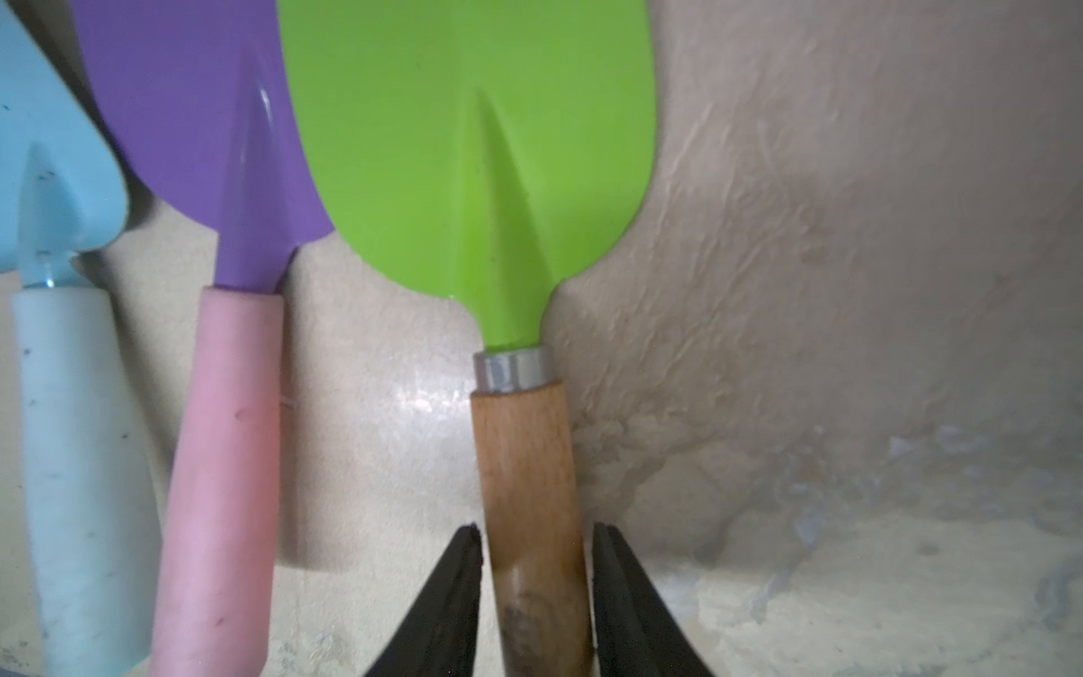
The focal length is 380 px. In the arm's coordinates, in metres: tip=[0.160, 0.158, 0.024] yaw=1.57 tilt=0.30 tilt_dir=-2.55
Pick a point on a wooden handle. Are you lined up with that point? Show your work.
Wooden handle: at (528, 486)
Going straight down, the gripper lands at: (536, 552)
Offset right in the picture ≈ 0.000 m
Offset up in the picture ≈ 0.023 m
Picture right, in the arm's axes = (cos(yaw), sin(yaw)) = (cos(1.57), sin(1.57)) = (0.001, 1.000)
Picture up, in the arm's axes = (-sin(yaw), cos(yaw)) = (-1.000, 0.001)
Move = offset right × picture right + offset up × picture up = 0.000 × (0.001, 1.000) + 0.023 × (-1.000, 0.001) = (-0.023, 0.000) m
Goal = tip + move = (0.160, 0.158) + (-0.023, 0.000) = (0.137, 0.158) m
Distance to move = √((-0.023)² + 0.000²) = 0.023 m
Lined up (within 0.02 m)? 0.023 ≥ 0.02, so no
